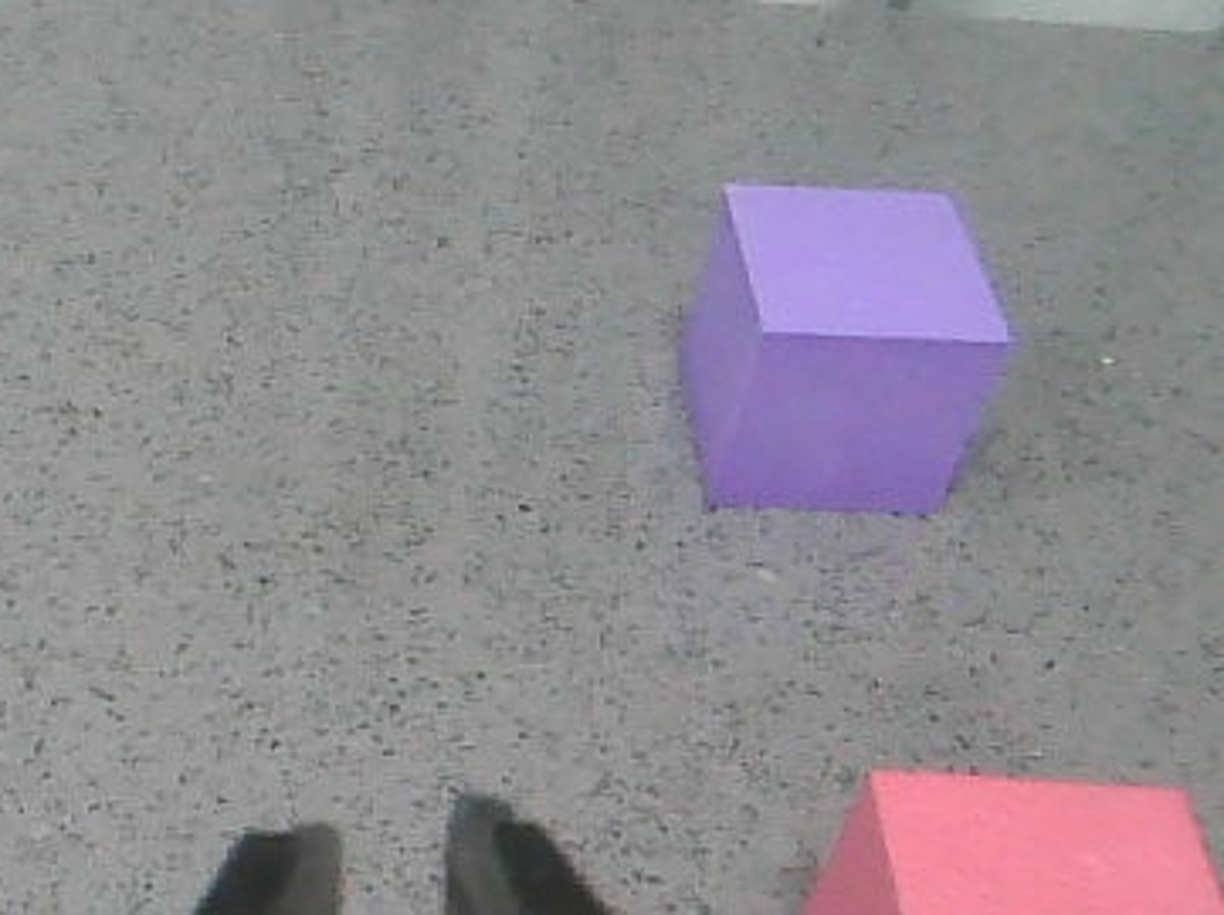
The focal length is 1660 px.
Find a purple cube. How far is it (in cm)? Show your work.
Location: (845, 333)
Edges: (839, 506), (851, 191)
Apparent size = sqrt((851 - 839)**2 + (506 - 191)**2) = 315 px
True size ~ 8.2 cm
Distance = focal length * true size / apparent size = 1660 * 8.2 / 315 = 43.2 cm
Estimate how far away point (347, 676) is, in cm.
39.4
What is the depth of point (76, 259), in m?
0.50
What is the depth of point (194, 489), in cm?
43.3
